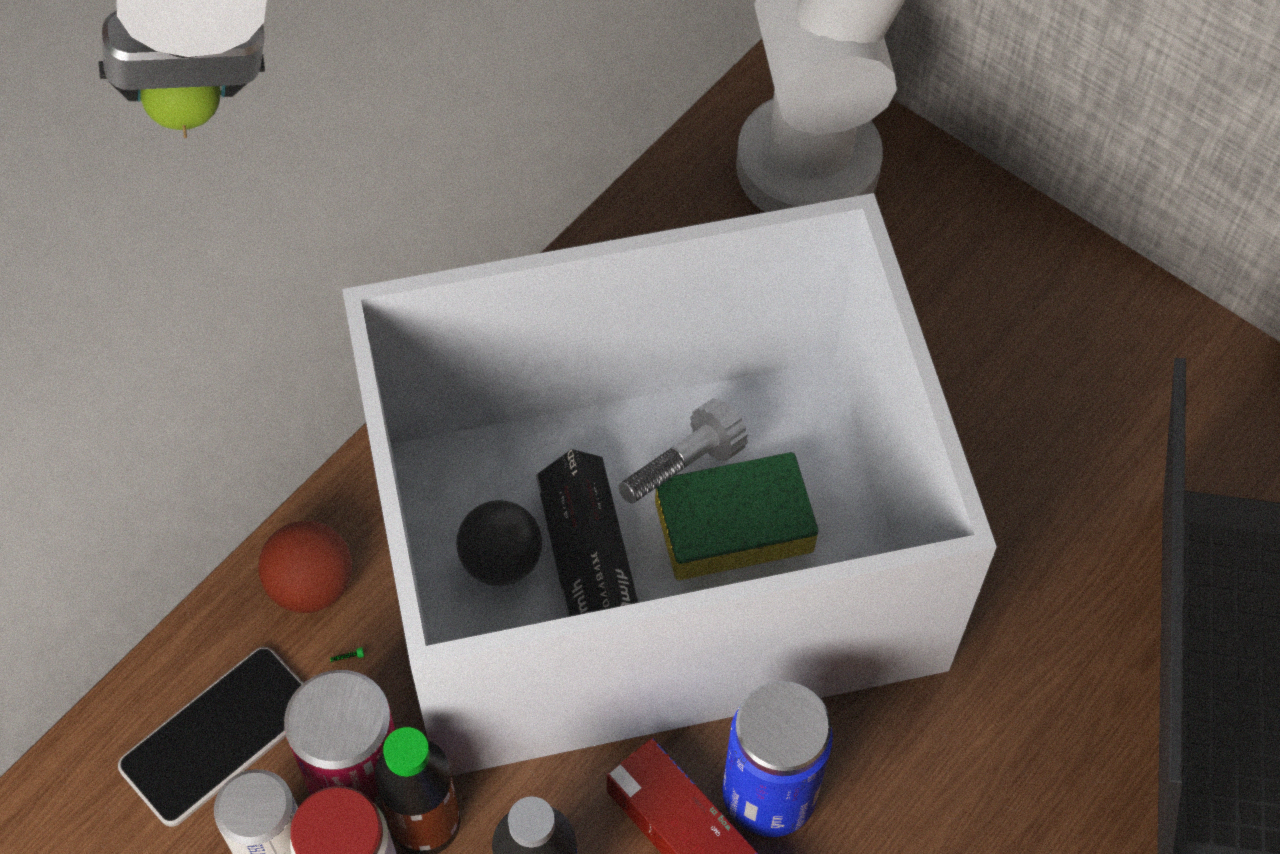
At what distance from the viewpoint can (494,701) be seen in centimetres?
137.7

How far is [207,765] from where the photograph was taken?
1479 millimetres

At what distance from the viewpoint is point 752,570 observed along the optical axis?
61.70 inches

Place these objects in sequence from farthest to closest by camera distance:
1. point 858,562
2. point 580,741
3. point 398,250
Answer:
point 398,250, point 580,741, point 858,562

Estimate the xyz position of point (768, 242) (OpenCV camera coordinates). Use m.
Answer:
(0.096, -0.138, 1.485)

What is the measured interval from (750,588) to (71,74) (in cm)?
162.8

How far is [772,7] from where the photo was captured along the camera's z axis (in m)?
1.604

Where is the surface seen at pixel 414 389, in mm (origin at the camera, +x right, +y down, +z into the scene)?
(-177, -29, 1554)

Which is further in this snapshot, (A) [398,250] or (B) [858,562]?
(A) [398,250]

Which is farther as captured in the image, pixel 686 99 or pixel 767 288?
pixel 686 99

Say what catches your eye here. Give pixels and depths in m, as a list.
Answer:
- sponge (736, 516): 1.549 m
- jar (776, 758): 1.343 m

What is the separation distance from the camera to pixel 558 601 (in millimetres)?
1552

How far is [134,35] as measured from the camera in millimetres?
1311

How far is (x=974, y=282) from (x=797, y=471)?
0.267m

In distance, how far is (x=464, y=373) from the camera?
1.550m

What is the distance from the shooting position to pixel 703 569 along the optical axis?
155.2 cm

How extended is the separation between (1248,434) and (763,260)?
0.449 meters

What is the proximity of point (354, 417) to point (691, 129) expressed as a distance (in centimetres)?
73.7
